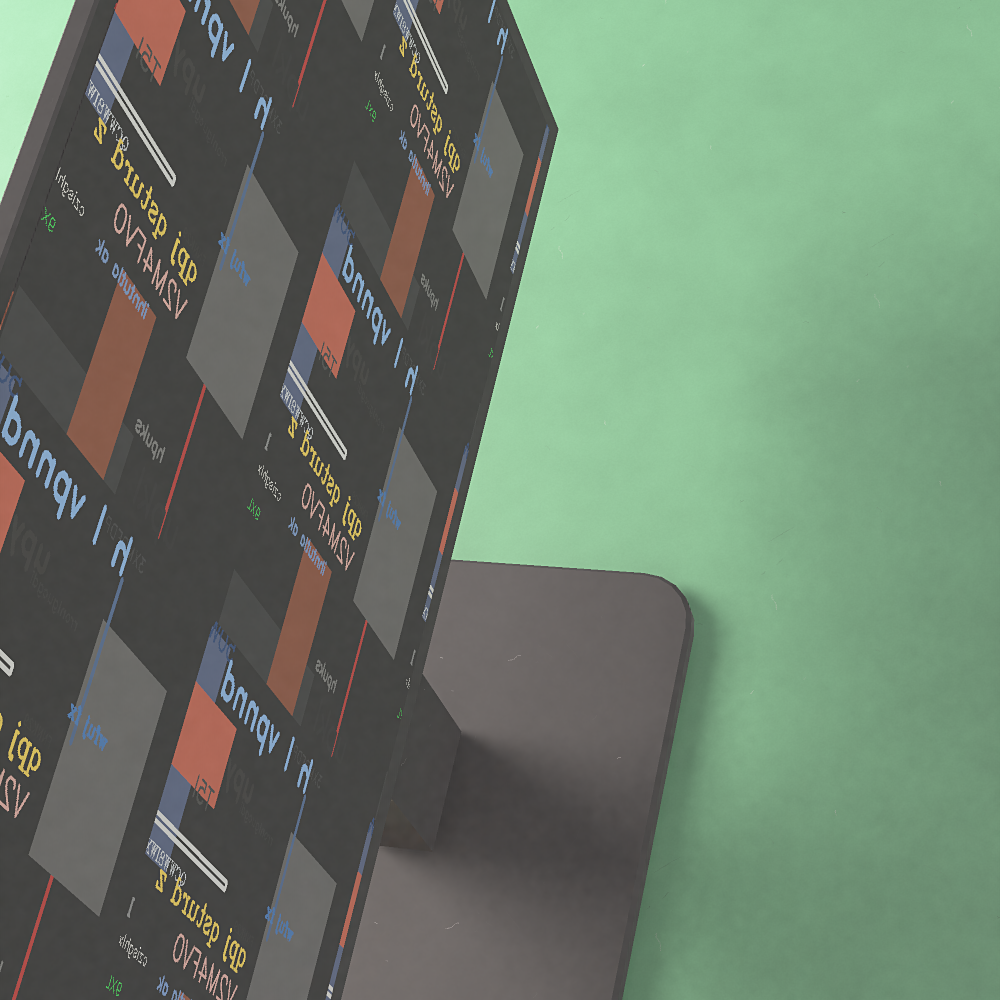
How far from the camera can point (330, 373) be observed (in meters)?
0.879

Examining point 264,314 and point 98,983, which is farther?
point 264,314

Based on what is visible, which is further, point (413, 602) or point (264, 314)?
point (413, 602)

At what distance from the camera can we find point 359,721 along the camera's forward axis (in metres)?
0.923

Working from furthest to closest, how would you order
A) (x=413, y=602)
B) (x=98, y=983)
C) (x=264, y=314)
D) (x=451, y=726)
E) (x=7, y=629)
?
(x=451, y=726) → (x=413, y=602) → (x=264, y=314) → (x=98, y=983) → (x=7, y=629)

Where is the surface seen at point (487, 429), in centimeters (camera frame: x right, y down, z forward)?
(-0.6, -3.3, 114.3)

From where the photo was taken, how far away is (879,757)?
1.010m

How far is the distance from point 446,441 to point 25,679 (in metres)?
0.329

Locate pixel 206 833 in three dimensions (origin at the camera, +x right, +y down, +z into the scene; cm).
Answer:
(-9.5, 10.8, 80.5)

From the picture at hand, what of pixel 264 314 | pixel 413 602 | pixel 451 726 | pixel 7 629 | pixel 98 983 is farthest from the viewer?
pixel 451 726

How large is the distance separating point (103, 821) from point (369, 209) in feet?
0.885

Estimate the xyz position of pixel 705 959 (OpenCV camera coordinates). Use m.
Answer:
(0.082, 0.183, 0.987)

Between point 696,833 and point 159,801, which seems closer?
point 159,801

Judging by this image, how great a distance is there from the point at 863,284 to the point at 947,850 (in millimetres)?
278

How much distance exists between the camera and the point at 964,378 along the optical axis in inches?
42.84

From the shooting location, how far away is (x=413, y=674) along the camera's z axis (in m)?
0.973

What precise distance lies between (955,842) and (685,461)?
0.219 m

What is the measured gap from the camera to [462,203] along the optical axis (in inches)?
39.09

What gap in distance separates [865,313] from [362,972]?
370 millimetres

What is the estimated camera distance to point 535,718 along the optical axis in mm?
1050

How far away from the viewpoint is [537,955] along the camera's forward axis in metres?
0.997

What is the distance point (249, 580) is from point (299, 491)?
47 mm

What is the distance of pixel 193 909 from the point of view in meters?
0.800
